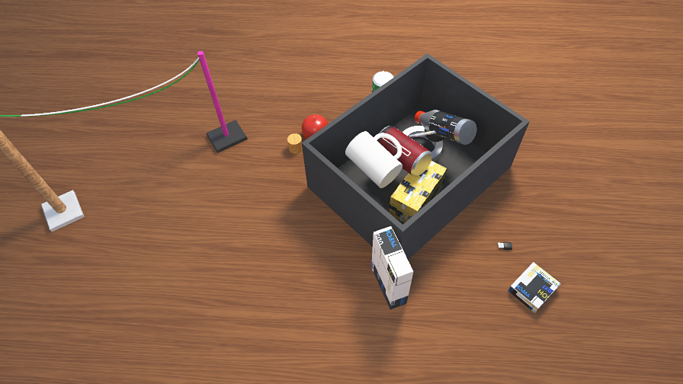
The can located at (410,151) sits 116 centimetres from the camera.
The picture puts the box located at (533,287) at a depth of 110 centimetres.
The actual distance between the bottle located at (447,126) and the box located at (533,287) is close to 39 centimetres.
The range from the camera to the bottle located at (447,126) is 117 centimetres.
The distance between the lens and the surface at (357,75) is 149 centimetres.
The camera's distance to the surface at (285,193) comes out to 127 centimetres.
